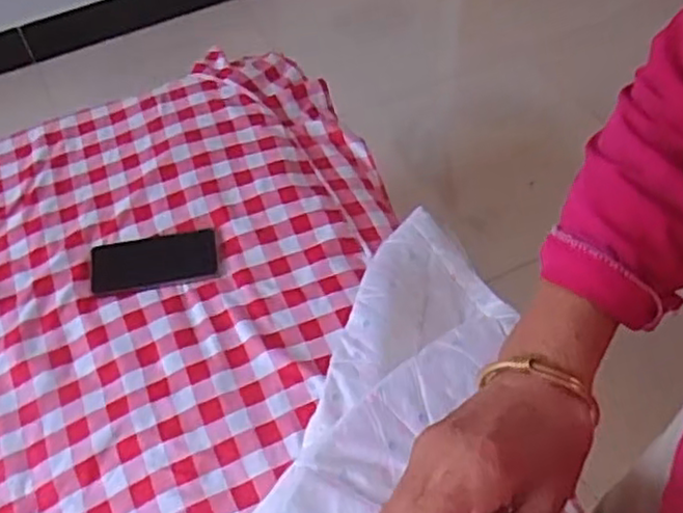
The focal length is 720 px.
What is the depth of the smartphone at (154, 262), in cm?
93.4
